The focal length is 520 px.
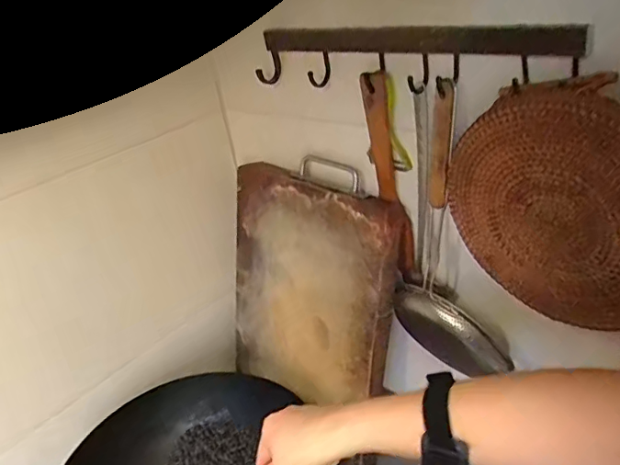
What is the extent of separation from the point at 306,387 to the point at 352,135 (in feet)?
1.251

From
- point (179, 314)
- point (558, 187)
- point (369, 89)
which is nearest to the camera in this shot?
point (558, 187)

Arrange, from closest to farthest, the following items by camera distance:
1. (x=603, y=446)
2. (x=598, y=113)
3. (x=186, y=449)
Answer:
(x=603, y=446)
(x=598, y=113)
(x=186, y=449)

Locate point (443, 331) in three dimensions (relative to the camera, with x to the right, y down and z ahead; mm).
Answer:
(160, 119, 613)

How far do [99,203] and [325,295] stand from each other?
0.346 m

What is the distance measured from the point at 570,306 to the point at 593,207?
0.398 ft

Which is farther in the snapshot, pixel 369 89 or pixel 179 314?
pixel 179 314

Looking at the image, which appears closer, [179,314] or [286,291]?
[286,291]

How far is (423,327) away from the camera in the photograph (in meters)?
0.651

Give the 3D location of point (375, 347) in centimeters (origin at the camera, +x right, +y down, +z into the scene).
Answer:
(8.6, 15.2, 68.0)

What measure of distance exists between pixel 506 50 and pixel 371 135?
18.4 centimetres

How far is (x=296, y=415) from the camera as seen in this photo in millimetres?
467

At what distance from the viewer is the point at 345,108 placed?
63.6 centimetres

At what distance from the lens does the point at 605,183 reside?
0.402 metres

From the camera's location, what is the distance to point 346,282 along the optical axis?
0.682 metres

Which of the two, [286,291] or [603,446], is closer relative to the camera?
[603,446]

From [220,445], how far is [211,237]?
1.066 feet

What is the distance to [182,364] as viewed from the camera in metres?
0.879

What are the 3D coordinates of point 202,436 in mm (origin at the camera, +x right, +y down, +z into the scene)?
(-154, 293, 754)

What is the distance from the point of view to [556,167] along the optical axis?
429mm

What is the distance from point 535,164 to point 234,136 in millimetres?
506

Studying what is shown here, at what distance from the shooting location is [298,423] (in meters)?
0.459

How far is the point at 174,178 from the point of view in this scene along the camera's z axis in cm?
82.5
